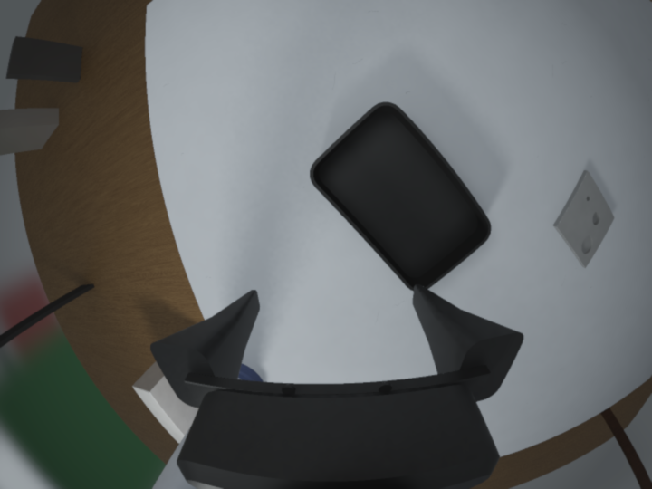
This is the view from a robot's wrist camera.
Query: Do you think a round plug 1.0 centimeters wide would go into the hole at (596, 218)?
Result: Yes.
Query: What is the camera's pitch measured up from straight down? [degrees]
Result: 20
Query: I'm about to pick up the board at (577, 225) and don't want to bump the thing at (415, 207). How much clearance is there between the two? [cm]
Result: 11.5
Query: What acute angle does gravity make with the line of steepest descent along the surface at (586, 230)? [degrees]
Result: 90
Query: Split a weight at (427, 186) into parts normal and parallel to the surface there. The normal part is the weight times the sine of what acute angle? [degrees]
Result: 90
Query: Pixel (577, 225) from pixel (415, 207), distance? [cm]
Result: 23.5
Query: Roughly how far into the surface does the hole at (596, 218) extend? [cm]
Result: 0.7
